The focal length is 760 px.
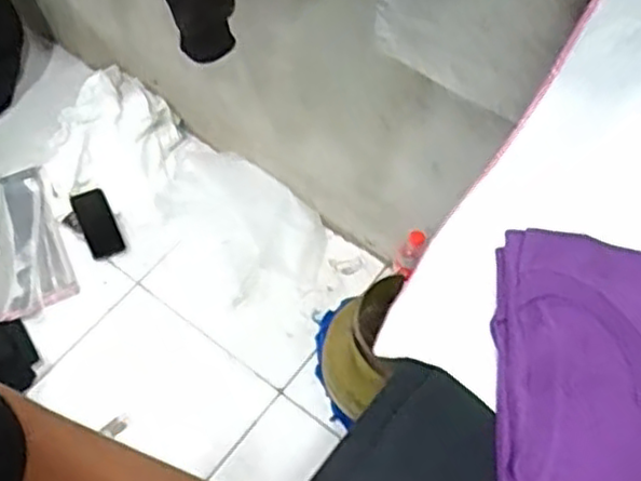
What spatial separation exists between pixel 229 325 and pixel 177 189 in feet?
1.073

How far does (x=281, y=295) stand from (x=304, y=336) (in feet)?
0.320

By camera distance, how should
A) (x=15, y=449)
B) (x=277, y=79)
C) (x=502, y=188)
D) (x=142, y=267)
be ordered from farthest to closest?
(x=142, y=267) → (x=277, y=79) → (x=502, y=188) → (x=15, y=449)

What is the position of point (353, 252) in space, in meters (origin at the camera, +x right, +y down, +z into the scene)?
(0.071, 0.026, 1.653)

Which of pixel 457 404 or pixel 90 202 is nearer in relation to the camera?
pixel 457 404

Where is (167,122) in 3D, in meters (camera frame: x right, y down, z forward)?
(-0.351, -0.270, 1.738)

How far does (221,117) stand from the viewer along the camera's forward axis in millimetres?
1677

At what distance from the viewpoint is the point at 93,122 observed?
1695 mm

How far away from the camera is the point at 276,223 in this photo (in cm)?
167.0

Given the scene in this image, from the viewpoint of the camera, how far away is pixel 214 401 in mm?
1545

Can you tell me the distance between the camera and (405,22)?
1.127m

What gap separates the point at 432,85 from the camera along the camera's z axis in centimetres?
118.8

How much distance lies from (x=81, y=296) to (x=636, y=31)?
3.778 ft

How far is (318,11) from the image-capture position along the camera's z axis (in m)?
1.207

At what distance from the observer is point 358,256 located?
5.428 ft

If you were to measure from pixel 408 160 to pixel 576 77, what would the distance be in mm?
524

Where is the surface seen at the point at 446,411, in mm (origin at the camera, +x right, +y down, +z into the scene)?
(106, 145, 646)

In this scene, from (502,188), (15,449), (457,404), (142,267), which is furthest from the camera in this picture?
(142,267)

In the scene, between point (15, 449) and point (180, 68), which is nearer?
point (15, 449)

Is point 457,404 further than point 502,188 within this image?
No

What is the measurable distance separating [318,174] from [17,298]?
0.664 m

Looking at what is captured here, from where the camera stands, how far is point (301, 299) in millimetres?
1570

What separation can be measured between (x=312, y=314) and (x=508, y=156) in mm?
802
